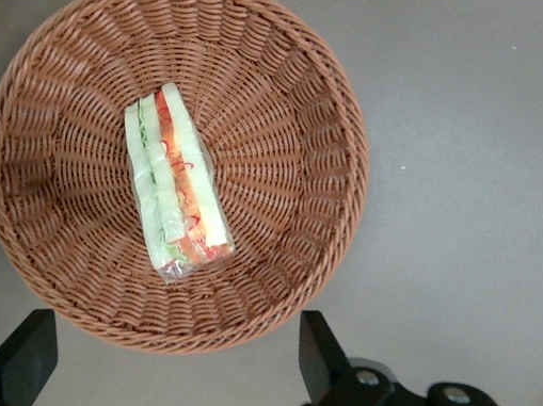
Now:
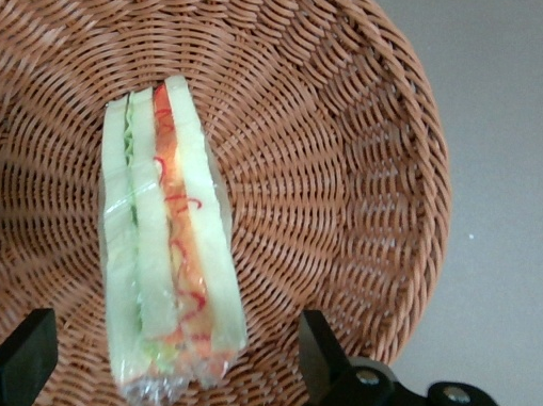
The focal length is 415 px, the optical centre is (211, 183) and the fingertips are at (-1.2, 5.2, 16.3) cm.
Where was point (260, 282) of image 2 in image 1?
[248, 219]
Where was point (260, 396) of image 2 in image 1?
[258, 296]
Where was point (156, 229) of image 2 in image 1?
[167, 183]
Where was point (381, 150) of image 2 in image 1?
[318, 114]
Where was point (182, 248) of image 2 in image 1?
[184, 192]
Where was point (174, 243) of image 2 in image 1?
[178, 190]
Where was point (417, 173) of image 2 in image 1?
[341, 126]
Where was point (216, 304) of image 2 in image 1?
[206, 219]
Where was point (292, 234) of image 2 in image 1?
[266, 182]
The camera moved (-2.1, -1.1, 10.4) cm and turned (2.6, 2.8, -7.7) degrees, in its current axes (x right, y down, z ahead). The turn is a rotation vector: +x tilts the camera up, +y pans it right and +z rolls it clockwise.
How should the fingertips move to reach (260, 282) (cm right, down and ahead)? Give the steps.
Match in image 1: (248, 219)
Lens distortion: small
Without the rotation = (248, 219) rotated by (-2.6, -2.8, 7.7) degrees = (221, 241)
Disparity in y = 241 - 282 = -41 px
Pixels from centre = 241 - 183 = 58 px
Depth = (focal length * move down - pixels from centre * move ahead) / disparity = (415 * (-1.1) - 58 * 10.4) / (-41) = (-456.5 - 603.2) / (-41) = -1059.7 / (-41) = 25.8 cm
Right of the camera = (x - centre x) * depth / focal length = (260 - 211) * 25.8 / 415 = 3.0 cm
Down from the camera = (y - centre y) * depth / focal length = (282 - 183) * 25.8 / 415 = 6.2 cm
From the fingertips = (right, down, depth) - fingertips = (3.0, 6.2, 25.8) - (-1.2, 5.2, 16.3) = (4.2, 1.0, 9.5) cm
Between the fingers? no
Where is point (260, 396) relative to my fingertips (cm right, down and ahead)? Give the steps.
Match in image 1: (258, 296)
Lens distortion: small
Without the rotation = (258, 296) rotated by (-2.6, -2.8, 7.7) degrees = (221, 320)
Disparity in y = 320 - 396 = -76 px
Pixels from centre = 320 - 183 = 137 px
Depth = (focal length * move down - pixels from centre * move ahead) / disparity = (415 * (-1.1) - 137 * 10.4) / (-76) = (-456.5 - 1424.8) / (-76) = -1881.3 / (-76) = 24.8 cm
Right of the camera = (x - centre x) * depth / focal length = (260 - 211) * 24.8 / 415 = 2.9 cm
Down from the camera = (y - centre y) * depth / focal length = (396 - 183) * 24.8 / 415 = 12.7 cm
From the fingertips = (right, down, depth) - fingertips = (2.9, 12.7, 24.8) - (-1.2, 5.2, 16.3) = (4.1, 7.5, 8.5) cm
Between the fingers? no
